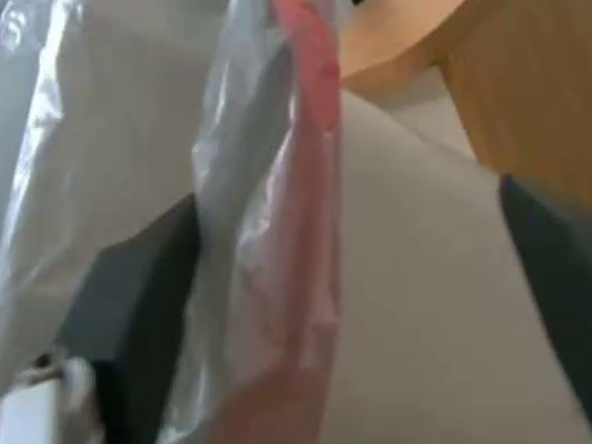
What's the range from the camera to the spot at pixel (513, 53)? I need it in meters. approximately 0.338 meters
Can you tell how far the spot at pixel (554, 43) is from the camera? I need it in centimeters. approximately 35.3 centimeters
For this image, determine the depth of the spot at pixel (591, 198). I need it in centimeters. approximately 37.1 centimeters
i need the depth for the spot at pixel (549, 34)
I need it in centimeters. approximately 35.2 centimeters
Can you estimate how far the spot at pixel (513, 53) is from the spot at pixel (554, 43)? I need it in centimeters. approximately 3.8 centimeters
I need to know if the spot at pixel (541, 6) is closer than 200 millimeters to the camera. nope
